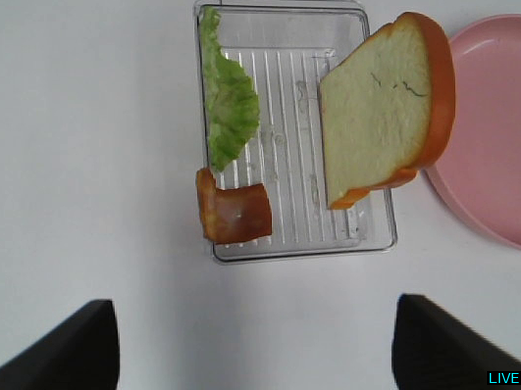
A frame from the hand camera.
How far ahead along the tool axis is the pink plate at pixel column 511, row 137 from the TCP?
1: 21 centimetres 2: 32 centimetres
2
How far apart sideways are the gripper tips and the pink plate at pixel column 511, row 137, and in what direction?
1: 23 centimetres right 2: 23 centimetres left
1
